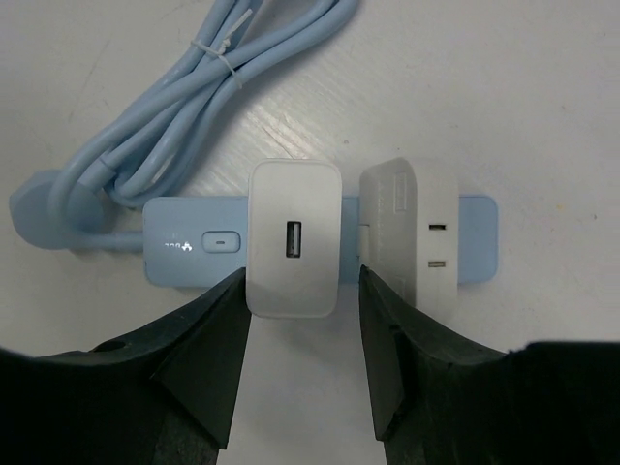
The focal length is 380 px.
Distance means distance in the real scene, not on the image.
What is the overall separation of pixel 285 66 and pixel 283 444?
0.680 feet

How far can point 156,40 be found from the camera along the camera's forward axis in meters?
0.199

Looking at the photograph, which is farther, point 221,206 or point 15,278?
point 15,278

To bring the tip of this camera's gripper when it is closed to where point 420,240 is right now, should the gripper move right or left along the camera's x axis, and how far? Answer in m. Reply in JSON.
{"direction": "right", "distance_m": 0.038}

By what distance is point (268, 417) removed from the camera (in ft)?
0.692

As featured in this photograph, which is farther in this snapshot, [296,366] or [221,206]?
[296,366]

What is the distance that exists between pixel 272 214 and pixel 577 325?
19.6 centimetres

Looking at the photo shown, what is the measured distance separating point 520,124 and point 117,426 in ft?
0.736

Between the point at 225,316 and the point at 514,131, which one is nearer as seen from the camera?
the point at 225,316

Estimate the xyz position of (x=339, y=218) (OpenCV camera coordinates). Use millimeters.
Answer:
(7, -4, 122)

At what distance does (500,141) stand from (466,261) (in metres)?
0.073

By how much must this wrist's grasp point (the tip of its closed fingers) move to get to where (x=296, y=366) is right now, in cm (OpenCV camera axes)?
(-0.6, 5.7, 6.1)

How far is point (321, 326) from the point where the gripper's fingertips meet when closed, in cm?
7.0

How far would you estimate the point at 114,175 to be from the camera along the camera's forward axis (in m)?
0.183

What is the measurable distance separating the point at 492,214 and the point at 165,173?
0.161m

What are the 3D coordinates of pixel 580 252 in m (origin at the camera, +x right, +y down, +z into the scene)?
(0.148, 0.012, 0.212)

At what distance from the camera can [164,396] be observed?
0.069 metres

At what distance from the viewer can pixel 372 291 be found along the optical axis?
0.392 ft

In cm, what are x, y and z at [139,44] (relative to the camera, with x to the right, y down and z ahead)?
(-9.4, -9.8, 19.9)

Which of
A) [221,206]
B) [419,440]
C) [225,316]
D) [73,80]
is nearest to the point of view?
[419,440]

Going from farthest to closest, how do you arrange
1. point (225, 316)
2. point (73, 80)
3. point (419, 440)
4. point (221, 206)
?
point (73, 80) → point (221, 206) → point (225, 316) → point (419, 440)

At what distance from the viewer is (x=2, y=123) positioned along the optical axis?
199 mm

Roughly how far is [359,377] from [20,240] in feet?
0.650

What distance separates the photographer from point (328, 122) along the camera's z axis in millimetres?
204

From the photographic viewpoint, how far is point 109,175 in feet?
0.592

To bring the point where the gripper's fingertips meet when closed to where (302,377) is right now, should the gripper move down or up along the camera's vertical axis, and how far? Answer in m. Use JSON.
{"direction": "down", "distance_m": 0.063}

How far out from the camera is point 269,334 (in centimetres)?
20.9
